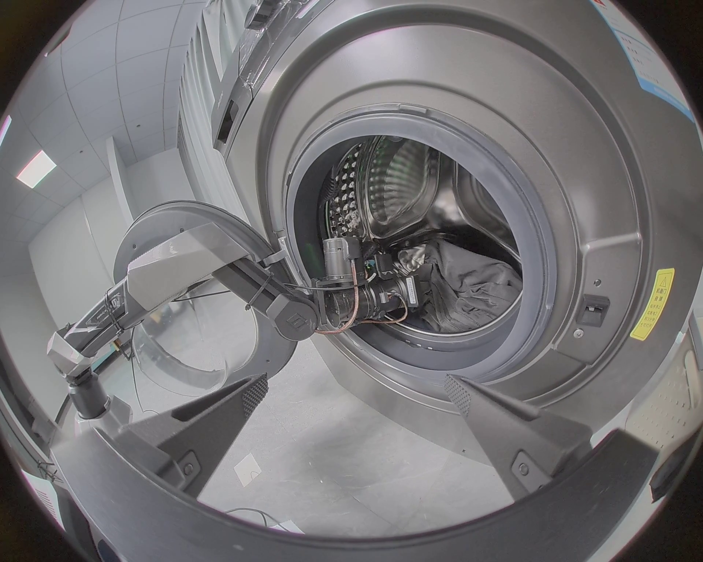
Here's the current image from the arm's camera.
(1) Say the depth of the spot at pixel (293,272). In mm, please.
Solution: about 344 mm
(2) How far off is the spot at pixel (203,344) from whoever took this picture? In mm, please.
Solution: about 339 mm
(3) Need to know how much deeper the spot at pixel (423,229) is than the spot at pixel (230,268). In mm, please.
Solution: about 242 mm
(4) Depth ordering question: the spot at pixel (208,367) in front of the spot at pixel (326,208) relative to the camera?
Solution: no
